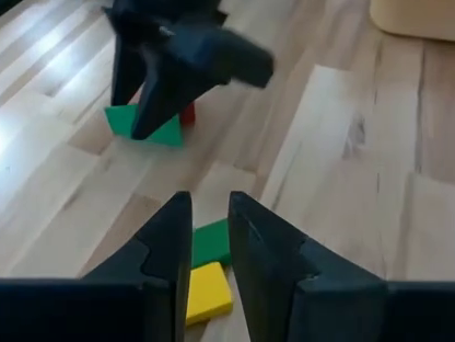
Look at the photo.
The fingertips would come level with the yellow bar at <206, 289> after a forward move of 64 mm.
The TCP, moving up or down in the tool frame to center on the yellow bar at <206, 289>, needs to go 88 mm down.
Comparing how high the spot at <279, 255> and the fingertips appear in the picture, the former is lower.
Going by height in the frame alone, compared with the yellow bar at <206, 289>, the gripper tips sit higher.
